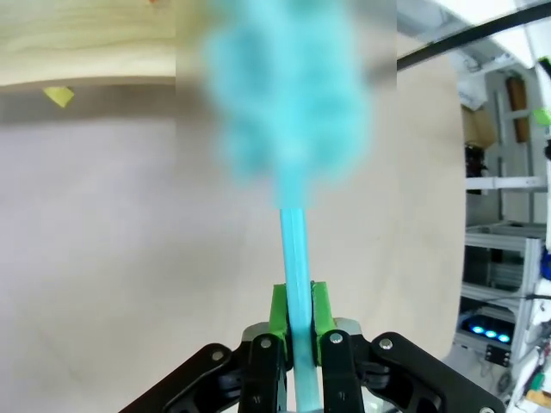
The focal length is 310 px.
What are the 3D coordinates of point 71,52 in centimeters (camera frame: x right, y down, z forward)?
(-12.3, -9.5, 14.0)

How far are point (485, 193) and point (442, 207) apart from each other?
2026 millimetres

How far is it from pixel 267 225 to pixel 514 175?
2830mm

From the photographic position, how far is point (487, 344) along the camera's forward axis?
1297mm

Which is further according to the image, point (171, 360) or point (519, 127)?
point (519, 127)

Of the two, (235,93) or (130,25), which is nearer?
(235,93)

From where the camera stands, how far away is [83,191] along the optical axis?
11.21 inches

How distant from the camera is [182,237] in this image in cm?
33.0

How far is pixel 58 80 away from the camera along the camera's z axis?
0.141 metres

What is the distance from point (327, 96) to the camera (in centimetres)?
10.8

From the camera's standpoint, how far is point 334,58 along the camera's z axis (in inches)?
4.14

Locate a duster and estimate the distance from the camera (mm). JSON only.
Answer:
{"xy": [294, 249], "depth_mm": 117}

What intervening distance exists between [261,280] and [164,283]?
0.373 feet

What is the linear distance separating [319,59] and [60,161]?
299 mm

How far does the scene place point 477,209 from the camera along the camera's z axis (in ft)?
6.600

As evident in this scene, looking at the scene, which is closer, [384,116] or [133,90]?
[133,90]

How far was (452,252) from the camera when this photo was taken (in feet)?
1.690

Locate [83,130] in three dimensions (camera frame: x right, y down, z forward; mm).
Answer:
(-210, -88, 282)
